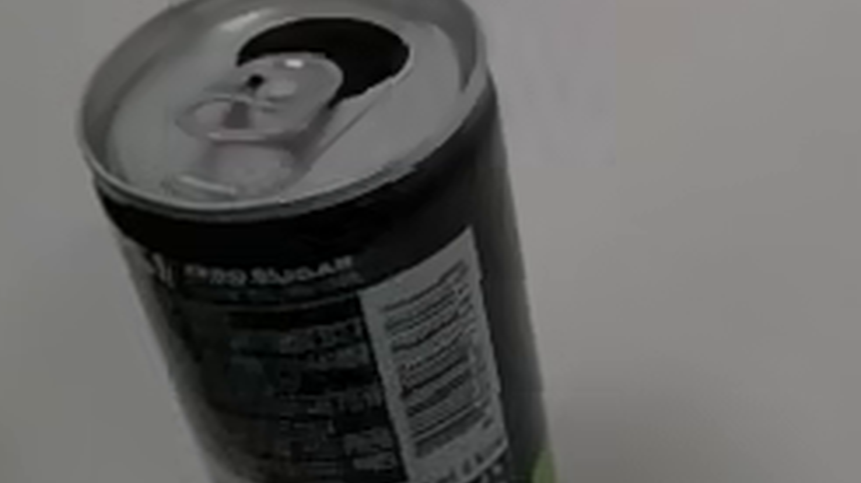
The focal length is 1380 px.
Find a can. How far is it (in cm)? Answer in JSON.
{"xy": [348, 344], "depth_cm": 16.6}
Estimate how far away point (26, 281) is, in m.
0.313
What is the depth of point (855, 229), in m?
0.274
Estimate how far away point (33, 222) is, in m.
0.331
